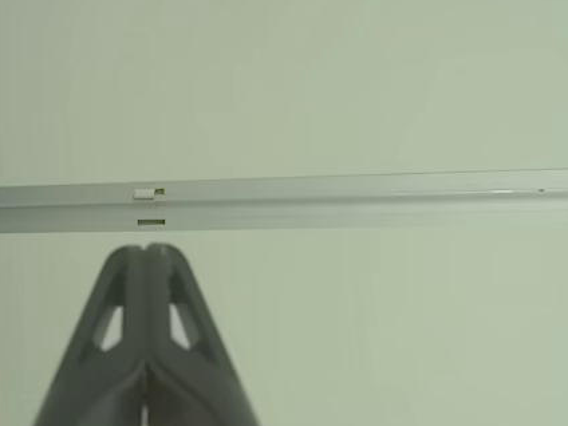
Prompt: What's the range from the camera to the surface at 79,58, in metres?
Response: 0.67 metres

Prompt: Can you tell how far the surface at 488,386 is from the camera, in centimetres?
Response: 103 centimetres

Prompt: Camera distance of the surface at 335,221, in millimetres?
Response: 828 millimetres

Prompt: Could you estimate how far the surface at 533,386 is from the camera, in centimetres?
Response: 104 centimetres

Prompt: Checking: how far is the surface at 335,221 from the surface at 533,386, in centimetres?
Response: 44 centimetres

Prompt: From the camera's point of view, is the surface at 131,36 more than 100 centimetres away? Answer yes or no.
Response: no

